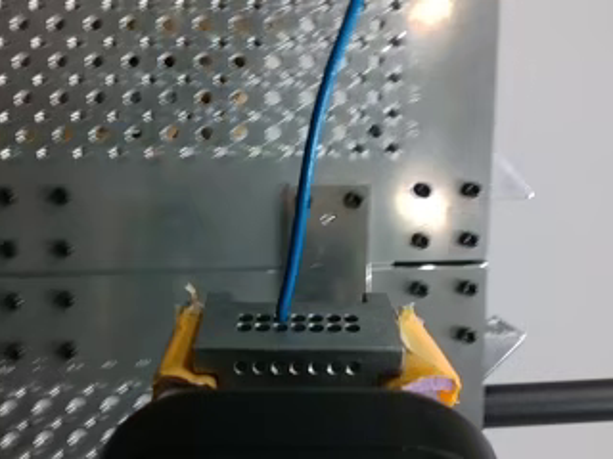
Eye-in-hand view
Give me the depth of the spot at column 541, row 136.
Looks like 14.7 inches.
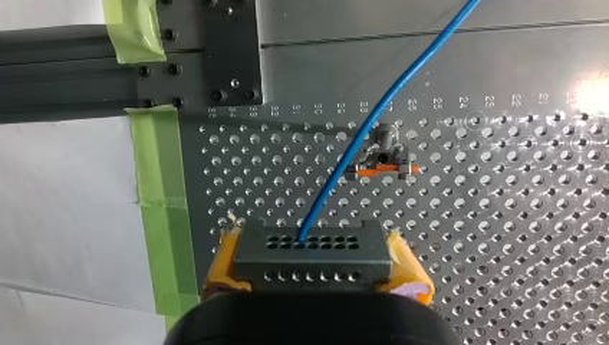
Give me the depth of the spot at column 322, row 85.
Looks like 14.7 inches.
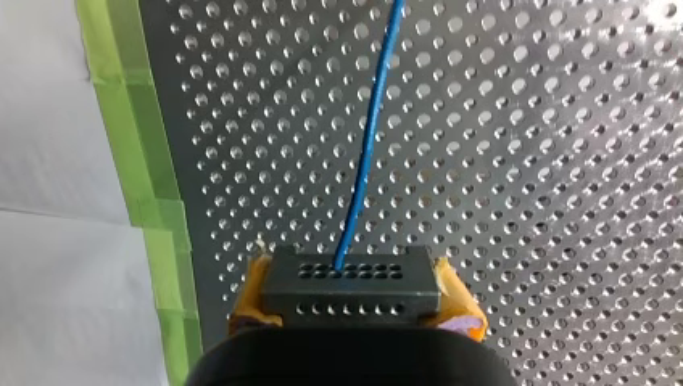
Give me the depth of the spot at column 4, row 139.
Looks like 15.9 inches.
